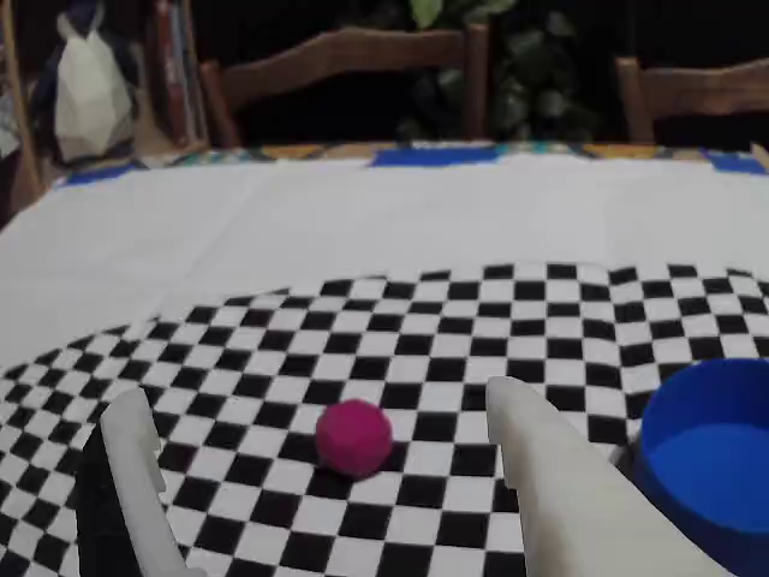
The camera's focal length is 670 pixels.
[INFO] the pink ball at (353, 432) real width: 3.2 centimeters
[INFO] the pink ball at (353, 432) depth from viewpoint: 26.3 centimeters
